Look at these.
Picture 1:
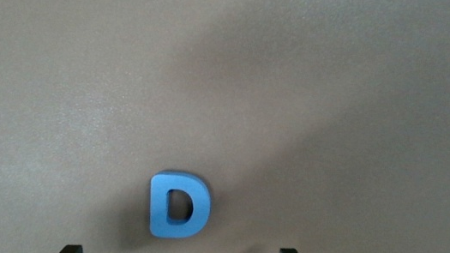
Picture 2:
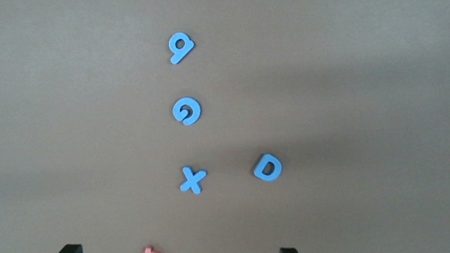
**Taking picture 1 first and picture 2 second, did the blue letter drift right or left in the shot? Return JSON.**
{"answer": "right"}

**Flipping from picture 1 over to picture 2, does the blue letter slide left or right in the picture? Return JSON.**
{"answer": "right"}

